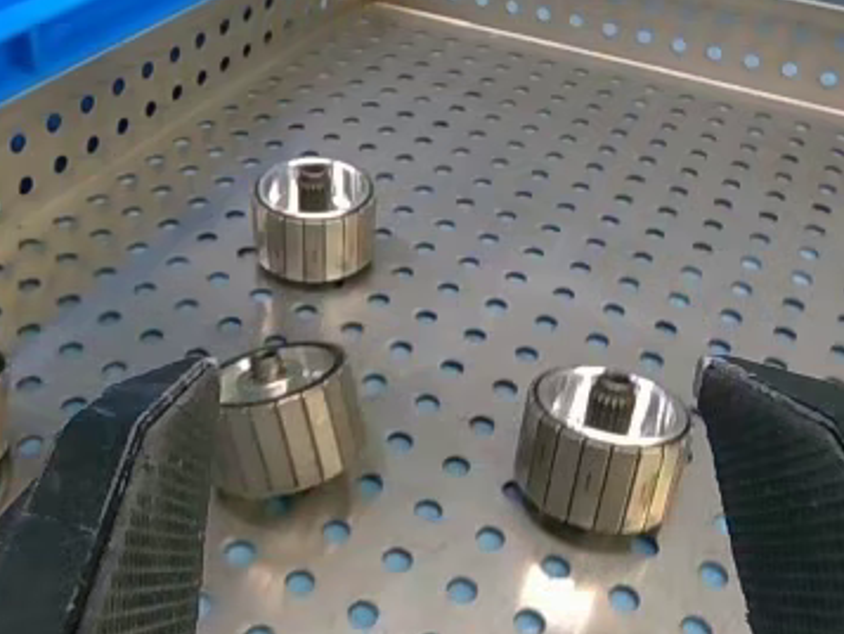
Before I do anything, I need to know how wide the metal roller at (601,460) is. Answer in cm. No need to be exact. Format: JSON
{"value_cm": 4}
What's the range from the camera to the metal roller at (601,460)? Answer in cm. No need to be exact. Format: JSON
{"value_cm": 20}
